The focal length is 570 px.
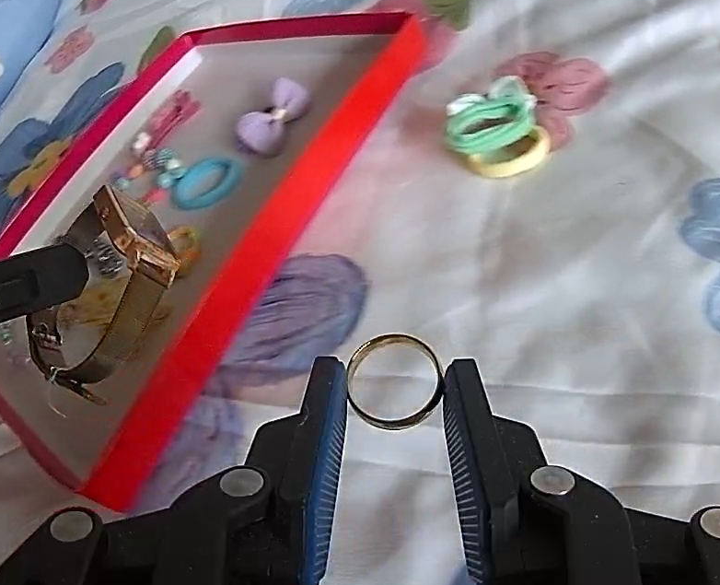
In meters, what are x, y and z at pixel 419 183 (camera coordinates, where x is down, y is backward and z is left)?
(-0.050, -0.258, -0.027)

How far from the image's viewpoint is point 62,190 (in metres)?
0.35

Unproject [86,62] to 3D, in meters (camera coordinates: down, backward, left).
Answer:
(-0.251, -0.549, 0.315)

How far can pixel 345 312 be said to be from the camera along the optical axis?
22.3cm

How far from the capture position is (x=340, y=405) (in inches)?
4.28

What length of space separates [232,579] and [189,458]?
0.515ft

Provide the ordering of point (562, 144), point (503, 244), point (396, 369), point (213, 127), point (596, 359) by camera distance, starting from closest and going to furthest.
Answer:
point (596, 359) < point (396, 369) < point (503, 244) < point (562, 144) < point (213, 127)

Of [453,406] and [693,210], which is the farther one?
[693,210]

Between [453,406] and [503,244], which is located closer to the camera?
[453,406]

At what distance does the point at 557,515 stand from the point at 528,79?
259mm

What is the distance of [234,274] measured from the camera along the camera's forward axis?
0.728 ft

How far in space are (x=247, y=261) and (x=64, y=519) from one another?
163mm

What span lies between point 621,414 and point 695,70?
0.601 feet

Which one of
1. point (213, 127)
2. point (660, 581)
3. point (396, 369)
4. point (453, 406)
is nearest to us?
point (660, 581)

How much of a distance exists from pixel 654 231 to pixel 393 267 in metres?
0.11

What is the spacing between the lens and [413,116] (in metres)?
0.30

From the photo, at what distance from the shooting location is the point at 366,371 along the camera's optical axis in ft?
0.67

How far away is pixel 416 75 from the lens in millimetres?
318

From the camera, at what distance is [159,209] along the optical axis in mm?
310

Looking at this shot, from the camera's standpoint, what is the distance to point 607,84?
0.25 meters

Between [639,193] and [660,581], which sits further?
[639,193]

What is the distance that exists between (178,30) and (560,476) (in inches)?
21.42

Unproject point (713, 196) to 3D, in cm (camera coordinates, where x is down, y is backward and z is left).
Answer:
(-3.6, -19.6, -14.3)
